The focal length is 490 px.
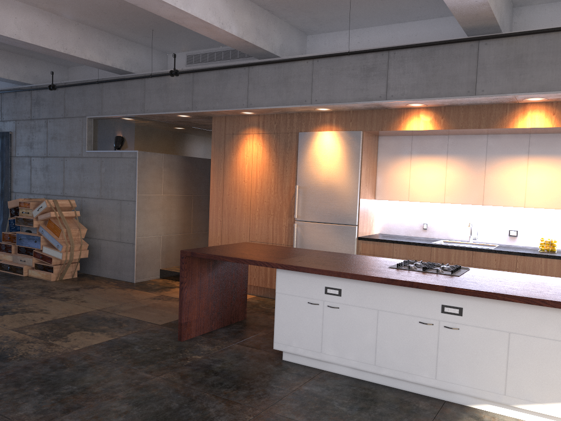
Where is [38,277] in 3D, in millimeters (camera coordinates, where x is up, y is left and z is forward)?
(-923, 4290, 7929)

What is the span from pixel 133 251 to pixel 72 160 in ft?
7.09

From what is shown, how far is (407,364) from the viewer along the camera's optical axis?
400cm

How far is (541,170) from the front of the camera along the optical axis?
5843 millimetres

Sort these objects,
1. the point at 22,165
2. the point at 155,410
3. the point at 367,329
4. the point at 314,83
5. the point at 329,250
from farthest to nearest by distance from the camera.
1. the point at 22,165
2. the point at 329,250
3. the point at 314,83
4. the point at 367,329
5. the point at 155,410

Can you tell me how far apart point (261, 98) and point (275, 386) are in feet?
12.9

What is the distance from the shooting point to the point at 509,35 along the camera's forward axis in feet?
16.1

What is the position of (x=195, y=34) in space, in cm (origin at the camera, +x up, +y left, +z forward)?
(290, 165, 756)

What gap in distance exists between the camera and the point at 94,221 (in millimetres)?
8352

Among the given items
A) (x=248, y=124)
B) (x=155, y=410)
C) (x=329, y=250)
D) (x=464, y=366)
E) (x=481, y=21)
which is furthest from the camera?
(x=248, y=124)

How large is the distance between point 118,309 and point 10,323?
1.21 m

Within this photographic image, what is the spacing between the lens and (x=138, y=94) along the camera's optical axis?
7713 mm

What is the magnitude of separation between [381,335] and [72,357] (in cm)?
284

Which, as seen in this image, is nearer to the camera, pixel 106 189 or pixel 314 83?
pixel 314 83

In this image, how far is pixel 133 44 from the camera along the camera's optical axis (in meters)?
8.11

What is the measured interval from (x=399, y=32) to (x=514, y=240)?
3196 mm

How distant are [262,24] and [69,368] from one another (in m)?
4.65

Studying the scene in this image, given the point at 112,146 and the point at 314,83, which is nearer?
the point at 314,83

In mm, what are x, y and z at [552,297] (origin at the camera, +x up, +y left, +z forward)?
(-544, -1781, 3436)

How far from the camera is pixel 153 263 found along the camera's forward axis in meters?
8.23

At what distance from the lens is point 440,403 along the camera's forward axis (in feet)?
12.7

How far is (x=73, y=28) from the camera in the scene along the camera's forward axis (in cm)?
715
